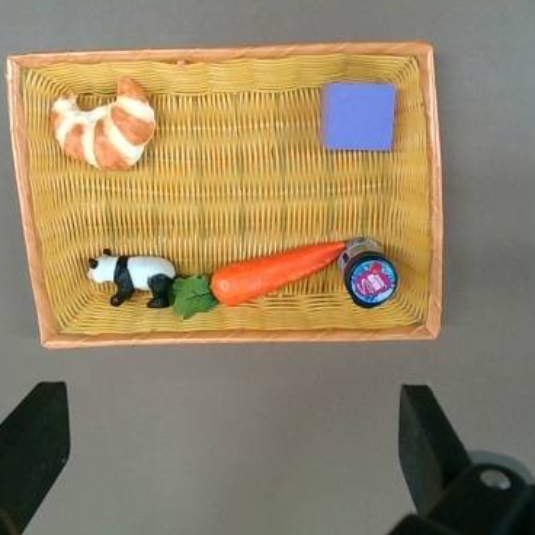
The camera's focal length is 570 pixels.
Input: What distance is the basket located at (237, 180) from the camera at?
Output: 58.8 centimetres.
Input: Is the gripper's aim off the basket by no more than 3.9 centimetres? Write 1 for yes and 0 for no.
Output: 0
